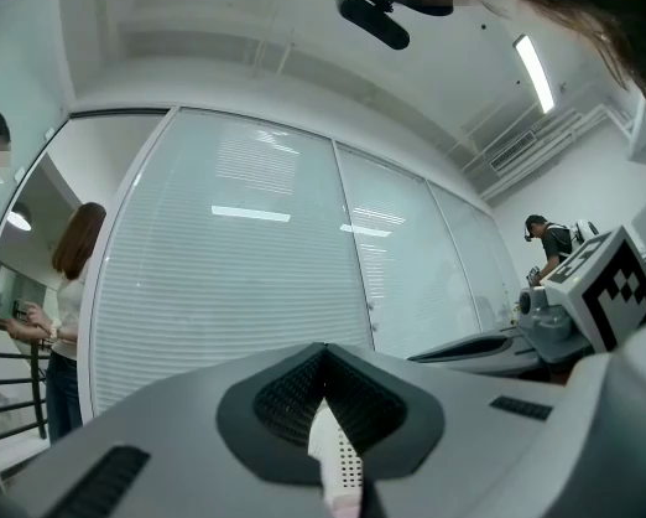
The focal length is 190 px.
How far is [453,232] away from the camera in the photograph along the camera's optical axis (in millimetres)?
1563

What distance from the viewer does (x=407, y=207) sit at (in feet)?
4.37

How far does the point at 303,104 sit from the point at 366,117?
855mm

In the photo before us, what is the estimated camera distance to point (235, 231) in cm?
71.4

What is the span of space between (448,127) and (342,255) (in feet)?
9.75

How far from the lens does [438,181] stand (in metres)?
1.90

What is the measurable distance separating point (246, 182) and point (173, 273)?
0.52 meters

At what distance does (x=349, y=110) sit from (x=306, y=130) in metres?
0.95

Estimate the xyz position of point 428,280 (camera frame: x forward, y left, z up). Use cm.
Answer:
(109.8, -67.7, -14.0)

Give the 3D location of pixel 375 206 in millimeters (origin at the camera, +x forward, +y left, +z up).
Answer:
(1149, -337, 339)

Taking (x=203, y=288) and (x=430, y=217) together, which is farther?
(x=430, y=217)

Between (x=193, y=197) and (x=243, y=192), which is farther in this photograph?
(x=243, y=192)

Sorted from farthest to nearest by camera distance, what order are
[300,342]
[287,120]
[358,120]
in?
[358,120]
[287,120]
[300,342]

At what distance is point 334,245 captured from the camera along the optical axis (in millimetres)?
887

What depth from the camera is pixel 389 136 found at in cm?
182.3

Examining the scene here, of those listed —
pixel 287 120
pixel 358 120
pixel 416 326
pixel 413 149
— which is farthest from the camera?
pixel 413 149

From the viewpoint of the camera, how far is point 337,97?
68.38 inches

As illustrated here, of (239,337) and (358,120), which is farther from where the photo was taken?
(358,120)

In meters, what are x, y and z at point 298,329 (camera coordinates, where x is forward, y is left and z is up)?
(0.671, 0.090, -0.262)

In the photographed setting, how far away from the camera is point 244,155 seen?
873mm

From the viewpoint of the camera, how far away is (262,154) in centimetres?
93.0

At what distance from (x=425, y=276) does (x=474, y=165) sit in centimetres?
328.4

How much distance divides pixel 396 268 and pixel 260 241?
732 mm
